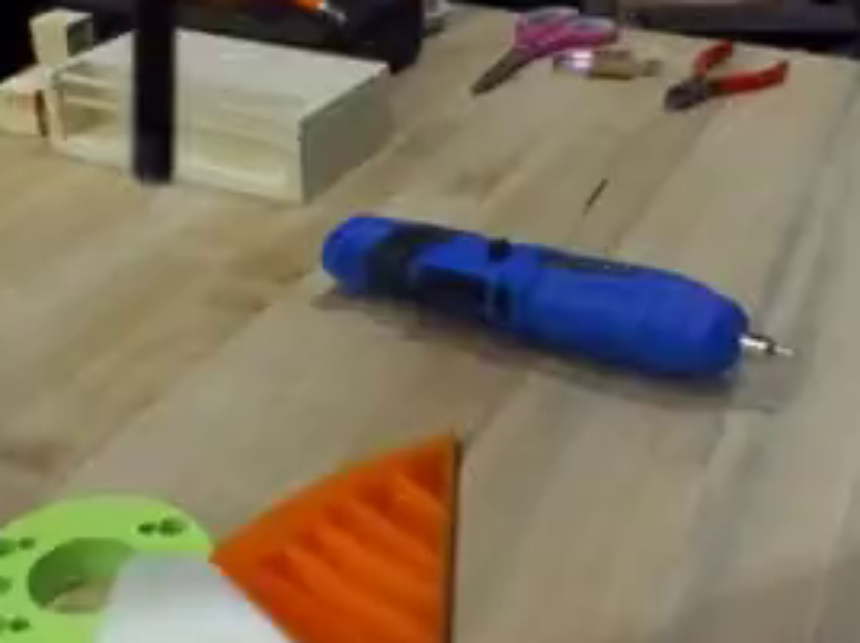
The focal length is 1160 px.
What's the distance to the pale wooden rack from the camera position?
69.6 centimeters

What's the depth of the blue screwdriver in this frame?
52.2 centimeters

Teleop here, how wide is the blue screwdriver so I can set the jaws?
4.7 centimeters

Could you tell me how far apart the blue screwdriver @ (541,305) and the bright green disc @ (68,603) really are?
24.2 centimeters

